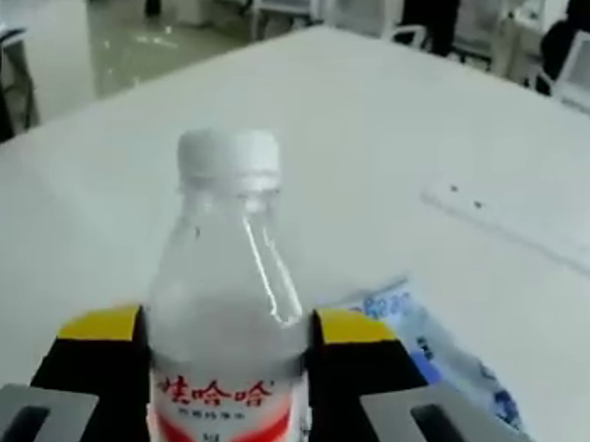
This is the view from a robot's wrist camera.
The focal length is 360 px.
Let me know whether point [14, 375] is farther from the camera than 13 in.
No
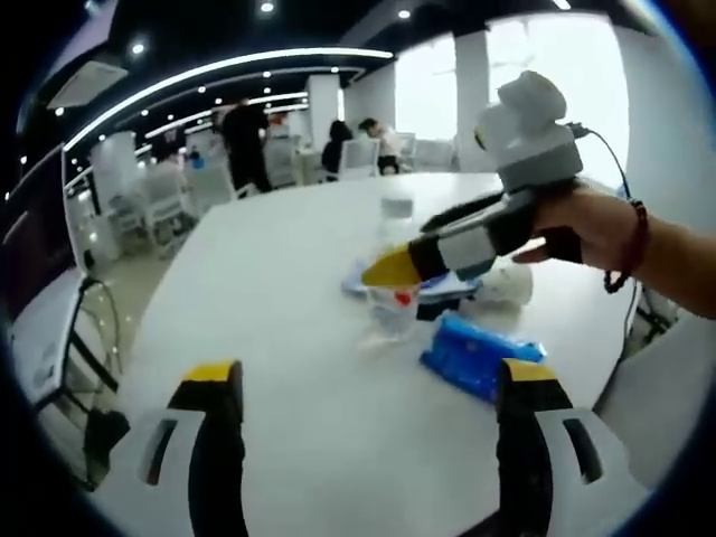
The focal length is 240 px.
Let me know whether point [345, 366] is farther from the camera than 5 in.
Yes
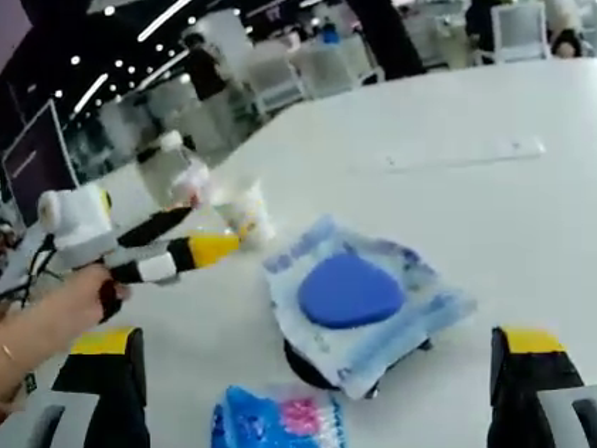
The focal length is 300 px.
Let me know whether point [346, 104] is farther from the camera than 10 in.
Yes
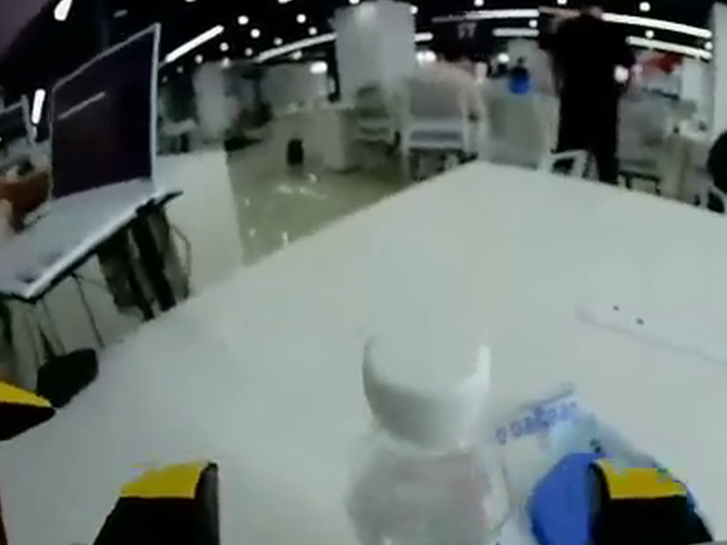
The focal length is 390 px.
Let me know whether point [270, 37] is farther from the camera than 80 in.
Yes
